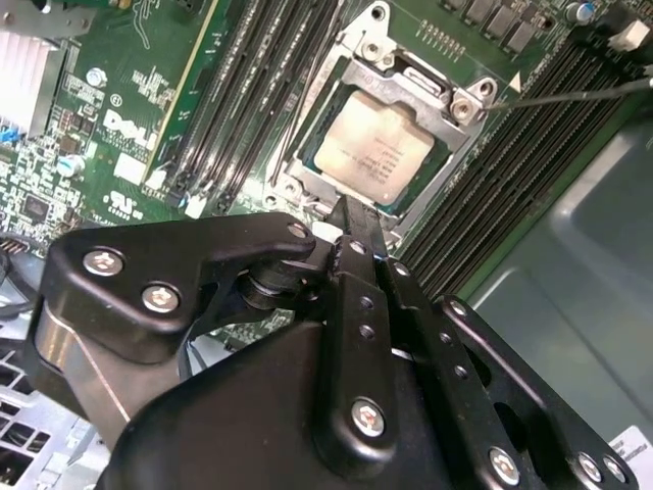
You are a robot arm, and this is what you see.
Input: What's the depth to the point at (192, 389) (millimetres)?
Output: From the lens, the point at (192, 389) is about 62 millimetres away.
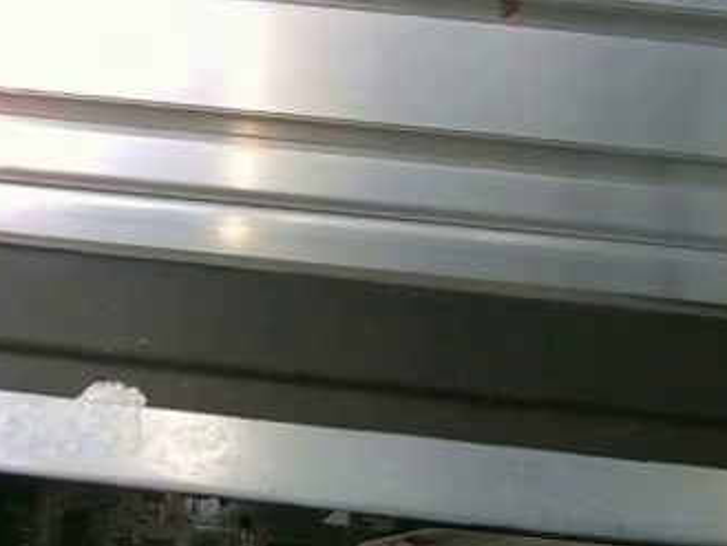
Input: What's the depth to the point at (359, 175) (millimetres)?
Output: From the lens, the point at (359, 175) is about 249 millimetres away.
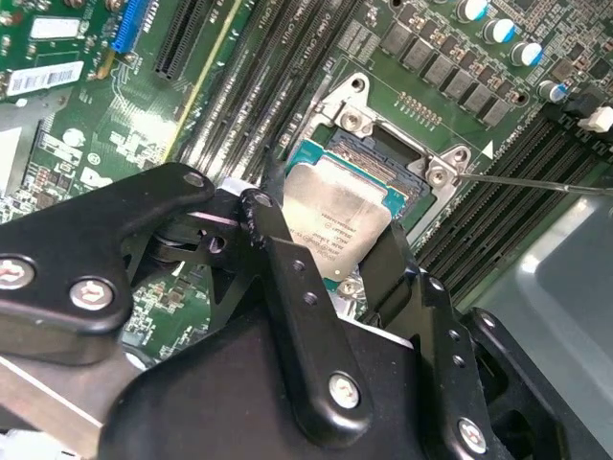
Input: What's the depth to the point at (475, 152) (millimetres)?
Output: From the lens, the point at (475, 152) is about 169 millimetres away.
